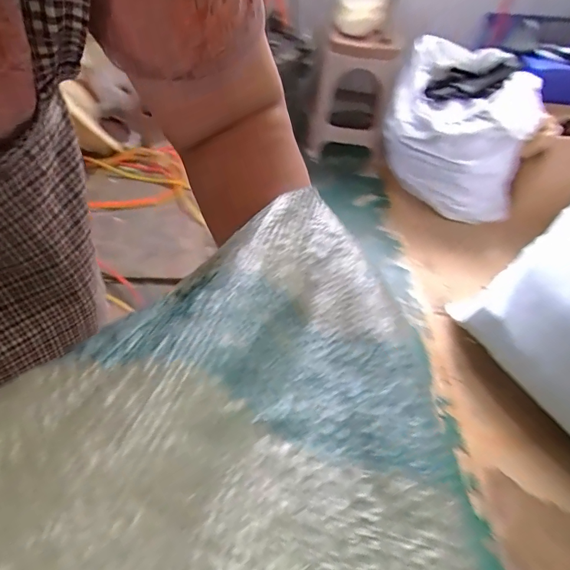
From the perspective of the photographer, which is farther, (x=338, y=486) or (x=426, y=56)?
(x=426, y=56)

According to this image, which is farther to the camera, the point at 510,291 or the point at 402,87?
the point at 402,87

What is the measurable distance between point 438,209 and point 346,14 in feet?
2.578

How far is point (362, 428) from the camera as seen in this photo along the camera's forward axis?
6.23 inches

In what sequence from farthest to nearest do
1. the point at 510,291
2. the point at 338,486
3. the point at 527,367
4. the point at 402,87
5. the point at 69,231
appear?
the point at 402,87
the point at 510,291
the point at 527,367
the point at 69,231
the point at 338,486

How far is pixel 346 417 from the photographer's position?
162mm

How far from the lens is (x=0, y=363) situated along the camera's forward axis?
49.1cm

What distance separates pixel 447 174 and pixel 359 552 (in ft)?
5.200

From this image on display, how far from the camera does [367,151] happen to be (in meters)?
1.742

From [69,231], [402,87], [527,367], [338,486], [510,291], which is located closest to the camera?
[338,486]

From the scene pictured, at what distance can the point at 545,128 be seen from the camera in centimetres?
144.4

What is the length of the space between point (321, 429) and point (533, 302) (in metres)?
1.171

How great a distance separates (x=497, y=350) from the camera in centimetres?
120.0

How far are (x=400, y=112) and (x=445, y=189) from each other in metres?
0.332

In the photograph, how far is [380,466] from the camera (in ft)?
0.477

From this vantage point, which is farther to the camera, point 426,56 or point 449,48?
point 449,48

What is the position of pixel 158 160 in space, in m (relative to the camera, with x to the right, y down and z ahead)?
(-0.436, -0.428, 1.441)

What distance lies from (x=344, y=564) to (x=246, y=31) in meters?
0.256

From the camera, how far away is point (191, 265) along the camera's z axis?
4.139ft

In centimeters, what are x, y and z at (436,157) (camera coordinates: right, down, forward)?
(51.9, -43.6, 142.8)

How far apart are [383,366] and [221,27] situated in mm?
191

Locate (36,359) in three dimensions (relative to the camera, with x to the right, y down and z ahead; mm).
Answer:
(-311, 93, 523)

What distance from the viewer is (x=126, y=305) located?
1055 mm
